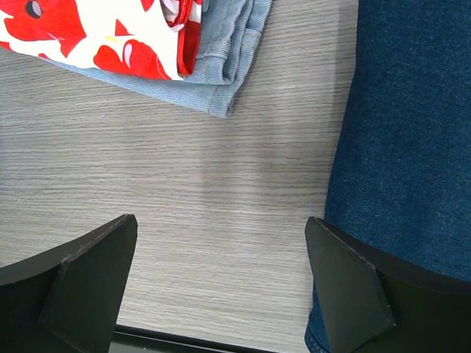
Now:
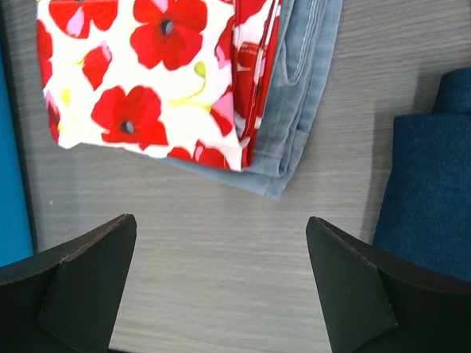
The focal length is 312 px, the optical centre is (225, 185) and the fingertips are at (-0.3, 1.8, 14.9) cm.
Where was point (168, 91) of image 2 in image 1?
out of view
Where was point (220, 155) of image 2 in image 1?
[151, 54]
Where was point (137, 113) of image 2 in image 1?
out of view
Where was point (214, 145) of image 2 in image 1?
[142, 37]
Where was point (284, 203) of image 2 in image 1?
[233, 125]
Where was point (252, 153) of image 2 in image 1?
[193, 57]
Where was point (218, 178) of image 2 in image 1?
[155, 93]
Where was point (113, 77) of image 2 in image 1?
out of view
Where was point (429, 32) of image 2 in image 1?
out of view
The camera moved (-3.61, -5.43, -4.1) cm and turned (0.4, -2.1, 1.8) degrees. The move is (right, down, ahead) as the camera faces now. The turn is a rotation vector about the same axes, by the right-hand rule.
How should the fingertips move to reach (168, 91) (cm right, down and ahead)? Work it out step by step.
Match in image 1: out of view, so can't triangulate
Estimated depth ≈ 21.0 cm
Right of the camera = (x - centre x) * depth / focal length = (168 - 225) * 21.0 / 312 = -3.8 cm
Down from the camera = (y - centre y) * depth / focal length = (91 - 185) * 21.0 / 312 = -6.3 cm
Offset = (right, down, depth) - fingertips = (-3.8, -6.3, 21.0) - (-0.3, 1.8, 14.9) = (-3.5, -8.1, 6.1) cm
Between the fingers? no
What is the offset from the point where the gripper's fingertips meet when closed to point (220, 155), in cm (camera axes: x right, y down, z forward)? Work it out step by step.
Match in image 1: (151, 54)
Lens distortion: small
Corrected for the turn = (151, 54) rotated by (-0.4, 2.1, -1.8) degrees = (159, 60)
Disparity in y = 60 - 155 = -95 px
Pixels from centre = 60 - 185 = -125 px
Depth = (focal length * move down - pixels from centre * move ahead) / disparity = (312 * (-5.43) - (-125) * (-4.1)) / (-95) = (-1694.16 - 512.5) / (-95) = -2206.66 / (-95) = 23.2 cm
Right of the camera = (x - centre x) * depth / focal length = (220 - 225) * 23.2 / 312 = -0.4 cm
Down from the camera = (y - centre y) * depth / focal length = (155 - 185) * 23.2 / 312 = -2.2 cm
Offset = (right, down, depth) - fingertips = (-0.4, -2.2, 23.2) - (-0.3, 1.8, 14.9) = (-0.1, -4.0, 8.3) cm
Between the fingers? no
